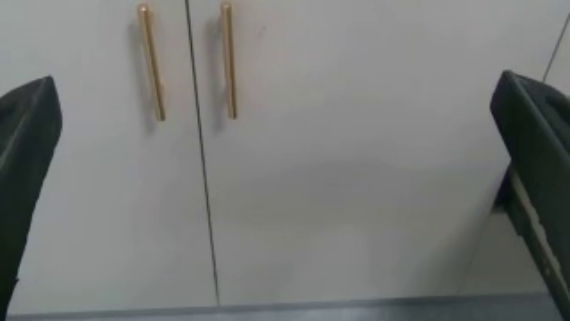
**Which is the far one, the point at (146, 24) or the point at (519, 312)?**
the point at (519, 312)

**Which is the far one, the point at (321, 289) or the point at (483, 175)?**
the point at (321, 289)

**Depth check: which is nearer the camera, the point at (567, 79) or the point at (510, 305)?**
the point at (567, 79)

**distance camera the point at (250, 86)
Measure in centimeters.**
66 cm

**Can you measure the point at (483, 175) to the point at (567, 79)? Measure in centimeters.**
18 cm

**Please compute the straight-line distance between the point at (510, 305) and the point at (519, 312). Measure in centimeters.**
2 cm

